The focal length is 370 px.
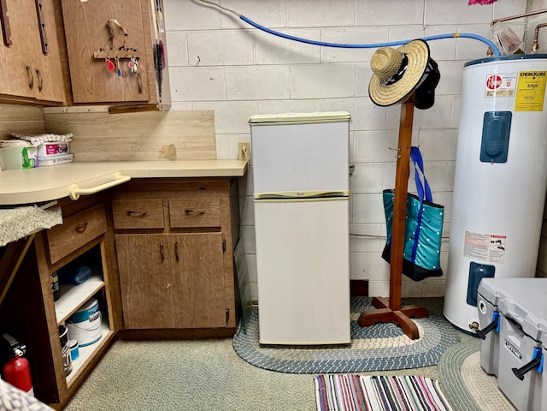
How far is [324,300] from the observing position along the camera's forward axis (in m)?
1.86

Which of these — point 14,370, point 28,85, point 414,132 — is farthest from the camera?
point 414,132

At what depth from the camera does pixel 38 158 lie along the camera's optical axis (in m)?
2.10

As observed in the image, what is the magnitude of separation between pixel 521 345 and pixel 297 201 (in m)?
1.05

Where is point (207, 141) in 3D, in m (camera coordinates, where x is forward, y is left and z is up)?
(2.29, 0.41, 0.39)

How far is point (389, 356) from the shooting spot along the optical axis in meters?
1.84

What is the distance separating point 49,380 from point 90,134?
1.43 metres

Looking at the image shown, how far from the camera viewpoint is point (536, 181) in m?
1.79

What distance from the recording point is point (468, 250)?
194 centimetres

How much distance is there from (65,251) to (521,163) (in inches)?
82.1

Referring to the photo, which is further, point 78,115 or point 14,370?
point 78,115

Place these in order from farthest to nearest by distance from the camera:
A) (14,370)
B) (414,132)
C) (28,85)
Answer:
(414,132), (28,85), (14,370)

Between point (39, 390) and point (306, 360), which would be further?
point (306, 360)

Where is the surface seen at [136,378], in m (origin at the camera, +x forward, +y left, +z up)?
(1.75, 0.65, -0.81)

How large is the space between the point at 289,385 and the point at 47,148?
72.1 inches

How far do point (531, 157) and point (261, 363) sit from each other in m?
1.63

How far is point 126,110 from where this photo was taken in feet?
7.30

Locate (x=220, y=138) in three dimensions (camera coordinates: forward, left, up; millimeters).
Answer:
(2293, 324, 414)

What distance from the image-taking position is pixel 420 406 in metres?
1.52

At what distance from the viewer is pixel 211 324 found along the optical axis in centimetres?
199

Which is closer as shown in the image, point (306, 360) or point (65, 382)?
point (65, 382)

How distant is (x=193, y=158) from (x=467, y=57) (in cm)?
173

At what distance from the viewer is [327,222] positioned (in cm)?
180
